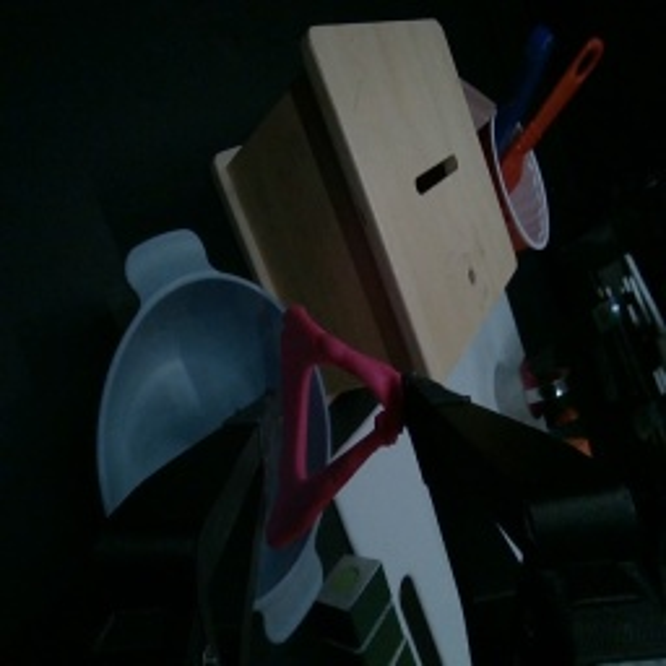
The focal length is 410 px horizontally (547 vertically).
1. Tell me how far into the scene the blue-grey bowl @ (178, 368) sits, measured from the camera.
8.7 in
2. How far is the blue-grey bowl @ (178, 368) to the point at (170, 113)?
4.8 in
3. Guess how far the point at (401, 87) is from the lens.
9.2 in
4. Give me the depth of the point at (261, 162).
9.4 in
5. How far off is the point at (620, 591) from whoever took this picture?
2.7 in
